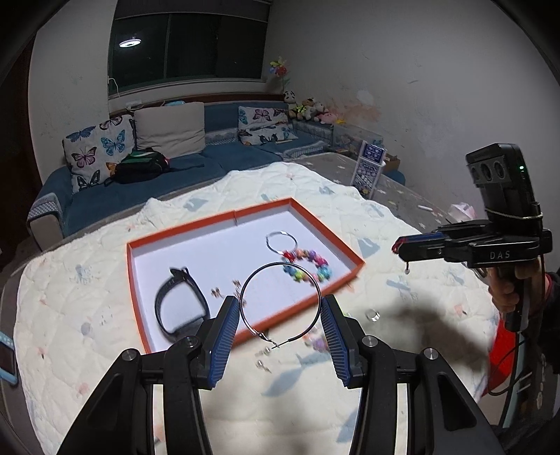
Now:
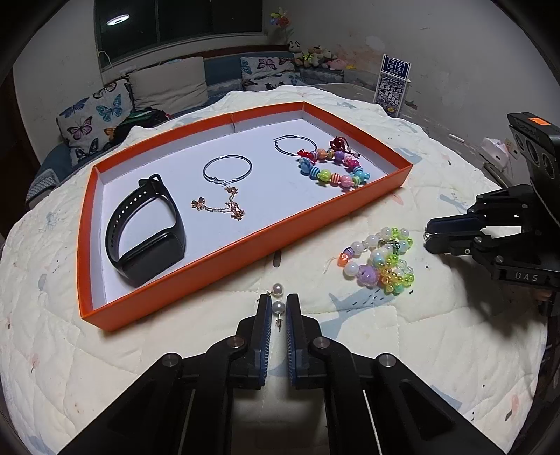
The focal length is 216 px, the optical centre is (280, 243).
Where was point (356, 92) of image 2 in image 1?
[340, 165]
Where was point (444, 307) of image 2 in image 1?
hidden
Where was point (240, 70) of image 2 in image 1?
[237, 119]
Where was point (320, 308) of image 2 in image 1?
[291, 361]
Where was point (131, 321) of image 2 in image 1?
hidden
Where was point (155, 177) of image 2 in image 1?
[184, 269]
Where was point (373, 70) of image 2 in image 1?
[360, 125]
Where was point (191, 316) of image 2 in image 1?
hidden
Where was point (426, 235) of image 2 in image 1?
[367, 314]
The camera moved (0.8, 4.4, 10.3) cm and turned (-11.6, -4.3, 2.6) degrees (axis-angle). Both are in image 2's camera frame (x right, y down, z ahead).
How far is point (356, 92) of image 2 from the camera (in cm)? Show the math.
Same point in image 1: (340, 165)
Lens distortion: too large to triangulate
Depth ≈ 49.8 cm
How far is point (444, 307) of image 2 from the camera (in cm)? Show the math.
Same point in image 1: hidden, so can't triangulate
Depth ≈ 11.9 cm
